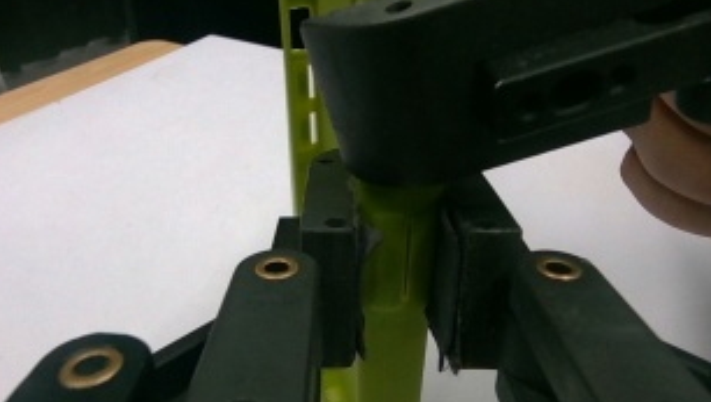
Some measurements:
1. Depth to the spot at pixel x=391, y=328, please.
Roughly 100 millimeters
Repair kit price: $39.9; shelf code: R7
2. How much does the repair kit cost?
$39.9
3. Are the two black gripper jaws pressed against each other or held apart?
The jaws are held apart, with a gap between them.
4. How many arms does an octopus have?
Eight arms
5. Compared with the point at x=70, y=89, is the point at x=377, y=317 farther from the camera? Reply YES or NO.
NO
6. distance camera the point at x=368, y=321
Roughly 99 millimeters
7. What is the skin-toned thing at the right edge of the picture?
It looks like part of a person's hand.
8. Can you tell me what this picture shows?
A black gripper with brass-coloured rings is around a green plastic piece, with a black part above it, a white surface behind and part of a hand at the right.
